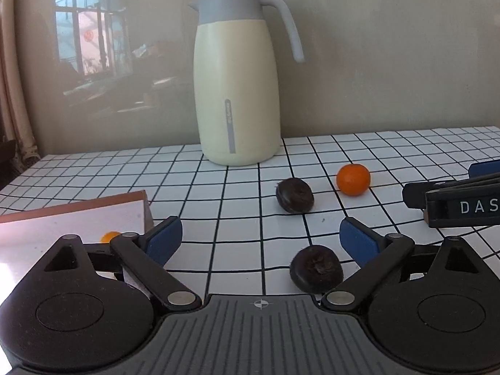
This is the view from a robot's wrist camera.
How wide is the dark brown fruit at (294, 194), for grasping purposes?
It's about 3.9 centimeters across.
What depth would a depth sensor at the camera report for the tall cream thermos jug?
35.3 centimeters.
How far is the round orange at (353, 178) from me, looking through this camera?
30.4 centimeters, roughly.
